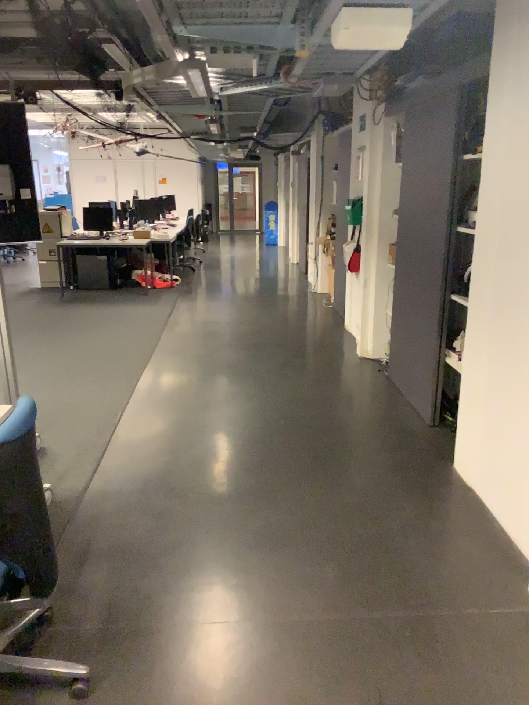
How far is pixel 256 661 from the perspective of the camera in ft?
6.33

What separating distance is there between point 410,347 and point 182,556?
2.33m

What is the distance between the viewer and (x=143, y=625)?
208 centimetres

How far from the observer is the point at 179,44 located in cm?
286

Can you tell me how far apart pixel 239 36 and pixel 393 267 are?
7.79 ft

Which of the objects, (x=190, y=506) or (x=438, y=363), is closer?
(x=190, y=506)

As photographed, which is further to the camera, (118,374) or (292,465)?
(118,374)

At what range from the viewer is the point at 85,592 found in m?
2.23

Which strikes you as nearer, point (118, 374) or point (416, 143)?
point (416, 143)

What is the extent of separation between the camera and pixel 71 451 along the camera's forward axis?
11.1 feet

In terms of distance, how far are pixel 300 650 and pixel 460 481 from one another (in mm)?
1402

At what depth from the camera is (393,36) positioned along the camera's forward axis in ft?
7.00

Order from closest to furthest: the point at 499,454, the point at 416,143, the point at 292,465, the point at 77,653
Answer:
the point at 77,653, the point at 499,454, the point at 292,465, the point at 416,143

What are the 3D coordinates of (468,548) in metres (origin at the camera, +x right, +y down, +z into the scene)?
(0.87, 0.87, 2.49)

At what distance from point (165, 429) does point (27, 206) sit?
1.59 metres

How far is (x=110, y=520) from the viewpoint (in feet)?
8.91

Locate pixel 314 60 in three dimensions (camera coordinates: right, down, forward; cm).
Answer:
(26, -144, 295)

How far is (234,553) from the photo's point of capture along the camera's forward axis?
2.48 meters

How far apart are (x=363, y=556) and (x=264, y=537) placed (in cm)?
44

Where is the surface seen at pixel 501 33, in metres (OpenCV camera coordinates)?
(1.03, -1.34, 2.52)

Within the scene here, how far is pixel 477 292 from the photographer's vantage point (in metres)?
2.79

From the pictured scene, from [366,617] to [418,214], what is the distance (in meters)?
2.70

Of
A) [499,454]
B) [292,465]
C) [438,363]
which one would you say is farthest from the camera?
[438,363]
